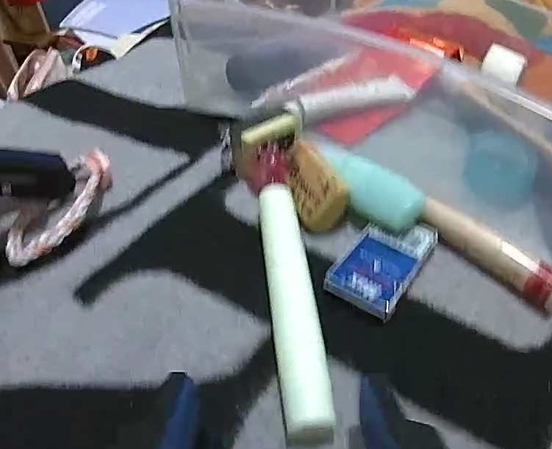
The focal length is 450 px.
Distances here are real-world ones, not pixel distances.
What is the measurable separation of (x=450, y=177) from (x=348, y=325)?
0.262 feet

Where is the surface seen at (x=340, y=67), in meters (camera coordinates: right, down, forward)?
(0.028, -0.070, 0.192)

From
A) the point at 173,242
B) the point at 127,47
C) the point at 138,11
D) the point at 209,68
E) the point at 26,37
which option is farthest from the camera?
the point at 26,37

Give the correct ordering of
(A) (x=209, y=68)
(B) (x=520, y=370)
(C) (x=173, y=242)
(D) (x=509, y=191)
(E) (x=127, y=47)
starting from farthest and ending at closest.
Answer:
(E) (x=127, y=47) → (A) (x=209, y=68) → (C) (x=173, y=242) → (D) (x=509, y=191) → (B) (x=520, y=370)

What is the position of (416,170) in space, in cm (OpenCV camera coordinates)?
(6.3, -2.5, 19.8)

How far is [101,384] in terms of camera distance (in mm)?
146

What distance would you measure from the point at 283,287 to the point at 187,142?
0.127 metres

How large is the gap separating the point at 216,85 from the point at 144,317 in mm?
149

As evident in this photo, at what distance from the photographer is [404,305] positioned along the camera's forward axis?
16.6 cm

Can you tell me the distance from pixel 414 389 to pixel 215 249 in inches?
3.88

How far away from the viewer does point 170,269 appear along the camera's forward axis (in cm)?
18.4

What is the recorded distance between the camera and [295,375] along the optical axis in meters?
0.132

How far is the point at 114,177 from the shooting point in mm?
232

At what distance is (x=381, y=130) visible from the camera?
19.8 cm

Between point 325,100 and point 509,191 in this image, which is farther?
point 325,100

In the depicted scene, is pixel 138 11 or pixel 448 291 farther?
pixel 138 11

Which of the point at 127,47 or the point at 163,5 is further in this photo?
the point at 163,5

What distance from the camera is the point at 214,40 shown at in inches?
9.15

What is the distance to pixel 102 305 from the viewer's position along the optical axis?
17.2 centimetres

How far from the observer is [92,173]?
214 mm

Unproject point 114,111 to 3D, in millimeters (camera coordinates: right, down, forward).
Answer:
(-106, -76, 281)

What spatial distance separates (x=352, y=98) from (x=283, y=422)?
0.457ft

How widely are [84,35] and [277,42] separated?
789mm
